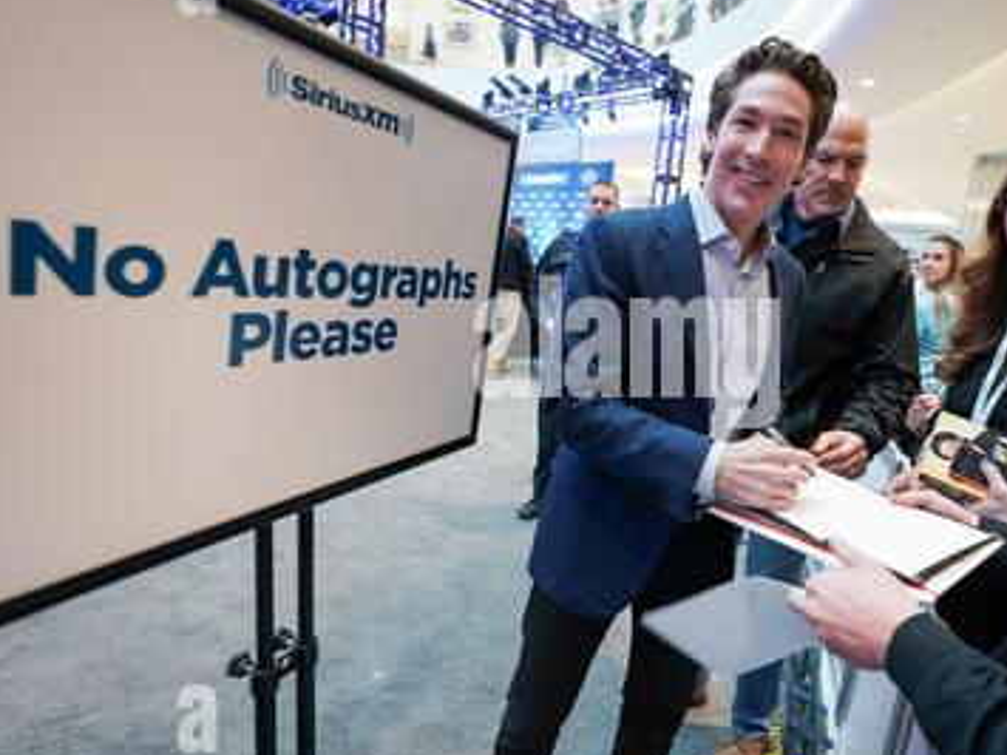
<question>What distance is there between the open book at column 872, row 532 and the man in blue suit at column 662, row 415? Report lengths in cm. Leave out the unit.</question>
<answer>40</answer>
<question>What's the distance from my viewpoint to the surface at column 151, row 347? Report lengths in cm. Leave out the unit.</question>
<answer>84</answer>
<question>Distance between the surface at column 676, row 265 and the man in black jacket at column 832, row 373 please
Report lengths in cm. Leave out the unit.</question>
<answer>75</answer>
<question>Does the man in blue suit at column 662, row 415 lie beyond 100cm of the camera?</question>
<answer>Yes.</answer>
